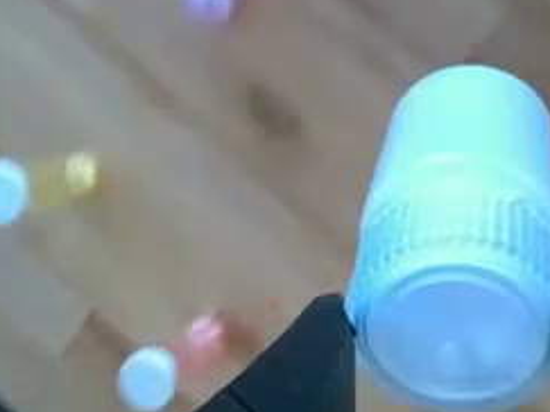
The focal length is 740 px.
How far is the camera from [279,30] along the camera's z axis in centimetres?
35.2

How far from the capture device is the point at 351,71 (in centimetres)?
34.1

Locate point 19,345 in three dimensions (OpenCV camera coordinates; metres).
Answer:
(-0.147, 0.082, 0.456)

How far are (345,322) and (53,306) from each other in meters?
0.373

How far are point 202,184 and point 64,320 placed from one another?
12.4 centimetres

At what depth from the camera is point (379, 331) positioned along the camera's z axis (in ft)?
0.312

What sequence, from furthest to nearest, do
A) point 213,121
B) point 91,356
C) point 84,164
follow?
point 91,356
point 84,164
point 213,121

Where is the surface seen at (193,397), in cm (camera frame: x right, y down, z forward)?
(-4.3, 10.5, 41.3)

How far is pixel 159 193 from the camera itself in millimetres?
397

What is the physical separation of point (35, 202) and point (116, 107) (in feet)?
0.227

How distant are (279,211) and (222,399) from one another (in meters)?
0.298

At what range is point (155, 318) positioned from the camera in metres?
0.414

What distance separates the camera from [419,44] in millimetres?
326

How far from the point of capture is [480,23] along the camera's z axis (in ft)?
1.026

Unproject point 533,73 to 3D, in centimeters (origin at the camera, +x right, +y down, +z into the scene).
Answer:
(11.3, -5.8, 30.8)

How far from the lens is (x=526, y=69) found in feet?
1.012

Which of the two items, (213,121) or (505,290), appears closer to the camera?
(505,290)

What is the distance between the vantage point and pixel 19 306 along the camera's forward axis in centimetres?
45.0

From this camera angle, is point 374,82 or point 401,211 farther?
point 374,82

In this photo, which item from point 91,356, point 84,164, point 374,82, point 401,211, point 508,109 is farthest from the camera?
point 91,356

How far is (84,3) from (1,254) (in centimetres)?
15.5

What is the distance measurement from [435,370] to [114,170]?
0.330 m
